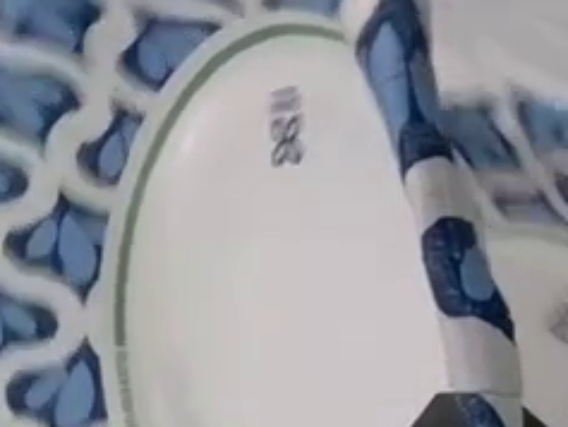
### Is the distance from the camera to point (312, 411) smaller than the distance from the camera to point (133, 49)? Answer in JSON.
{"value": true}

### Which is nearest the camera out of point (113, 399) and point (427, 101)? Answer in JSON.
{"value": "point (427, 101)"}

### How far into the scene is point (281, 293), counting from the camera (inches)? A rough figure will do. Answer in JSON.
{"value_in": 7}

